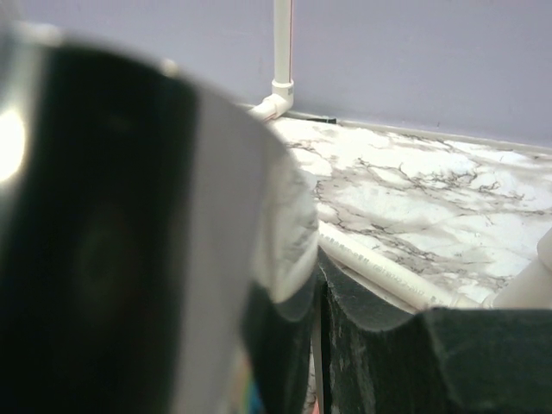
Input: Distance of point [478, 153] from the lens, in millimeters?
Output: I'd say 459 mm.
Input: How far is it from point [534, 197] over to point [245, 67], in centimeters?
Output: Close to 43.1 cm.
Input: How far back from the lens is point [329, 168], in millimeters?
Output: Point [329, 168] sits about 437 mm away.
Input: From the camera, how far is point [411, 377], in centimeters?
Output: It's about 3.5 cm away.
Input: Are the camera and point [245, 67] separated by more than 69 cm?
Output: no
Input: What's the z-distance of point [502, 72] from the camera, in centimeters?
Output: Estimated at 43.0 cm.
